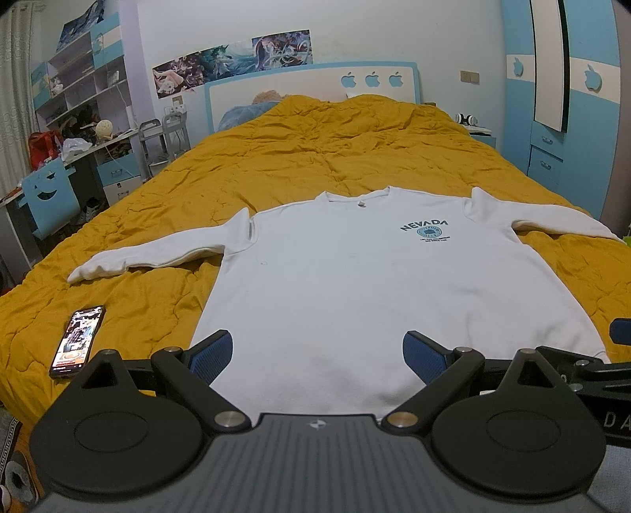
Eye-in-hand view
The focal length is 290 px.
the point at 283,287 to the point at 313,129 dist (meters): 1.30
depth at the point at 313,129 (meters): 1.46
range the point at 434,409 to the point at 342,184 (meters): 0.77
the point at 473,475 to the point at 504,197 dist (meters): 0.77
the point at 342,184 to the point at 283,287 depth separation (meters): 0.38
the point at 157,312 depth estimate (meters): 0.38
the point at 434,409 depth estimate (meters): 0.06
range to the point at 504,197 (meters): 0.63
